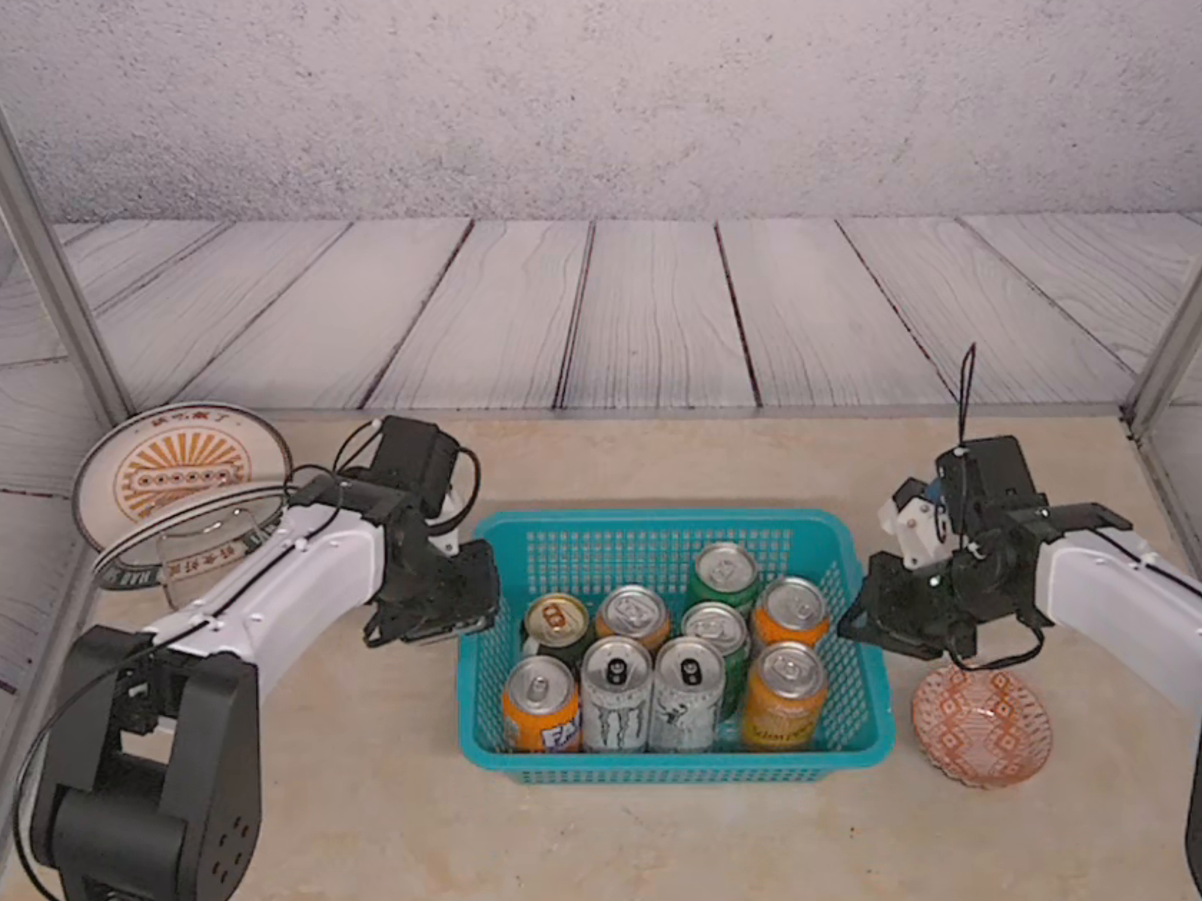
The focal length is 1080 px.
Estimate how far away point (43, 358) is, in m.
1.12
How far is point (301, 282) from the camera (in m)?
1.14
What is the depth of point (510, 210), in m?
1.07
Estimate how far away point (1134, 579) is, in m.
0.62
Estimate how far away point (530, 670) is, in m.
0.89
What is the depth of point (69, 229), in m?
1.08
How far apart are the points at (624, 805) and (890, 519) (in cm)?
33.3
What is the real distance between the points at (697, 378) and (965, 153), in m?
0.36
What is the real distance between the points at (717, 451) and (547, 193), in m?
0.35
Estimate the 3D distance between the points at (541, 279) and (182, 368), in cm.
43.0
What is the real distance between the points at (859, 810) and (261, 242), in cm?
78.9
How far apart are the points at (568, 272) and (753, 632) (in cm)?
42.9
